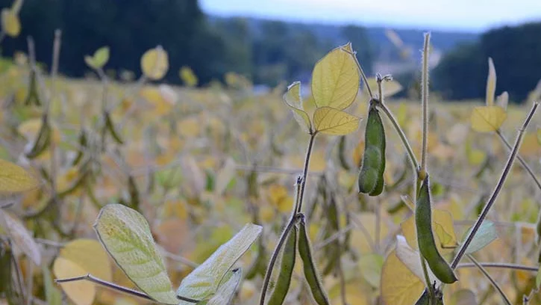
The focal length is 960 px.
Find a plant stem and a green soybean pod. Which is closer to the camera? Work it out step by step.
Plant stem: pixel (497, 186), depth ≈ 48.4 cm
Green soybean pod: pixel (430, 237), depth ≈ 43.3 cm
Compare the depths: 43.3 < 48.4
Closer: green soybean pod
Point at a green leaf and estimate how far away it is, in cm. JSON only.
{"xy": [134, 250], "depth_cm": 45.0}
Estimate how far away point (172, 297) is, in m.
0.45
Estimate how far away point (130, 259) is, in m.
0.45
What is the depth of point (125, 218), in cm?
45.5
